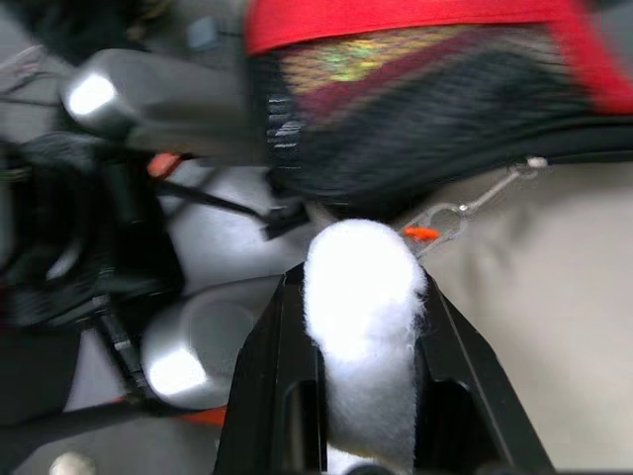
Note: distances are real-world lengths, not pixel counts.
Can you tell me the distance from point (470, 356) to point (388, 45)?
12.8 centimetres

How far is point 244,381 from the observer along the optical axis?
6.2cm

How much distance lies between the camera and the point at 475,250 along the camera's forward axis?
0.496 ft

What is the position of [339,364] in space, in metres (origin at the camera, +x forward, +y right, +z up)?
(0.065, 0.005, -0.021)

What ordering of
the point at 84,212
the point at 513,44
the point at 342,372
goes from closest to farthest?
the point at 342,372 → the point at 513,44 → the point at 84,212

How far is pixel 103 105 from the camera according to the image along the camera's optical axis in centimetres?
30.8

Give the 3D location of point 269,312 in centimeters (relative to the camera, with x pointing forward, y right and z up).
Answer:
(7.7, -0.8, -1.5)

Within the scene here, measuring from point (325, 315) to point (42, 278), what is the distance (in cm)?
24.7

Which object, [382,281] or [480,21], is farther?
[480,21]

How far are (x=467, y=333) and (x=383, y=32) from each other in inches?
5.06

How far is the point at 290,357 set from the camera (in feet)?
0.209

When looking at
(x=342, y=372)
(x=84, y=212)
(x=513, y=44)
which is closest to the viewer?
(x=342, y=372)

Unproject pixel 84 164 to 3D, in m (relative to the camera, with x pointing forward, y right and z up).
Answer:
(0.262, -0.153, 0.050)

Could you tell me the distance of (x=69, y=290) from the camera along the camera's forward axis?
257mm

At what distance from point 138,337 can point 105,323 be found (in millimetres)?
25

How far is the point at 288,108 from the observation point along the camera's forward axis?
0.164m

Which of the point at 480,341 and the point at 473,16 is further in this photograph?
the point at 473,16

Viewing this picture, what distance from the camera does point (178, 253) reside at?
31.1cm

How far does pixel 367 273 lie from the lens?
0.069 meters

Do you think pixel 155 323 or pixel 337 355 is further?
pixel 155 323

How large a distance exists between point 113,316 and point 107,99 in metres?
0.171

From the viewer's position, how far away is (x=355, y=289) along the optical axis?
0.221 feet

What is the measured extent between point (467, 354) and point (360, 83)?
12.0cm
